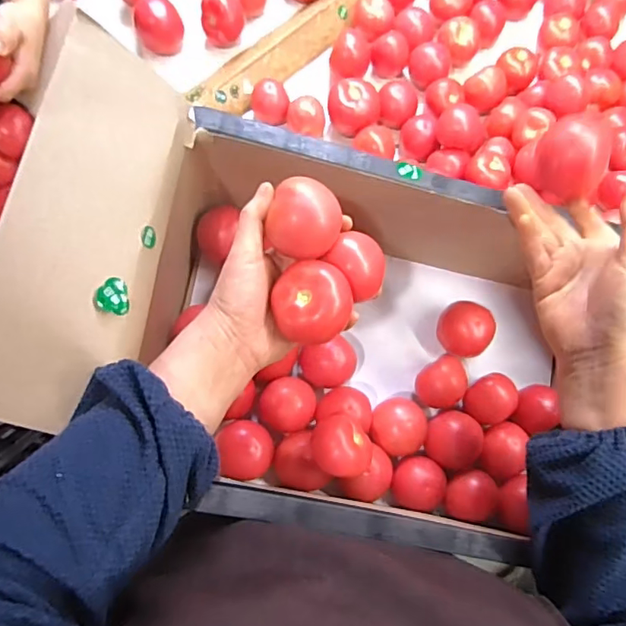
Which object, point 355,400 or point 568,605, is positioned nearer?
point 568,605

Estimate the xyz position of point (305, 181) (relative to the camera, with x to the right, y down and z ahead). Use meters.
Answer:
(-0.004, -0.093, 0.405)

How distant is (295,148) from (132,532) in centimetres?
34.7

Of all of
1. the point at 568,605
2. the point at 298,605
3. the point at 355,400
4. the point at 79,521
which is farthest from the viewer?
the point at 355,400

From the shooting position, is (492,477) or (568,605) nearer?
(568,605)

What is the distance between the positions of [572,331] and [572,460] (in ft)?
0.326

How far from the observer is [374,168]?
0.492 m

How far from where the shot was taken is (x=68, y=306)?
0.377 m

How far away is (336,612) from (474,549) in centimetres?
18.9

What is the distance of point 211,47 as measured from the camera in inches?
32.87

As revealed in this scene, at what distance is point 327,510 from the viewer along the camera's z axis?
387 millimetres

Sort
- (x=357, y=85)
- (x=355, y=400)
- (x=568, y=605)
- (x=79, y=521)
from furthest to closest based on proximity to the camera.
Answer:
(x=357, y=85), (x=355, y=400), (x=568, y=605), (x=79, y=521)

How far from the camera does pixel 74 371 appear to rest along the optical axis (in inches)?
14.96

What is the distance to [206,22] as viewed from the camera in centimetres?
81.7

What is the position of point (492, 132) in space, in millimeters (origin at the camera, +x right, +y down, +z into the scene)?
(265, -254, 782)

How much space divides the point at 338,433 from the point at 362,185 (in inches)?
10.02

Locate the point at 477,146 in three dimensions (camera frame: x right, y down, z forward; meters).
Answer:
(0.241, -0.233, 0.774)

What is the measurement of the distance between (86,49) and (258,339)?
22.9cm

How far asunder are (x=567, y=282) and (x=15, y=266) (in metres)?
0.405

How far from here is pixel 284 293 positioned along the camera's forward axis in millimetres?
396

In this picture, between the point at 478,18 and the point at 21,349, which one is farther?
the point at 478,18

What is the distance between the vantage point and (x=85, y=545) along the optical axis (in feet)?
0.958

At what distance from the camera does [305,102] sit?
0.772 metres
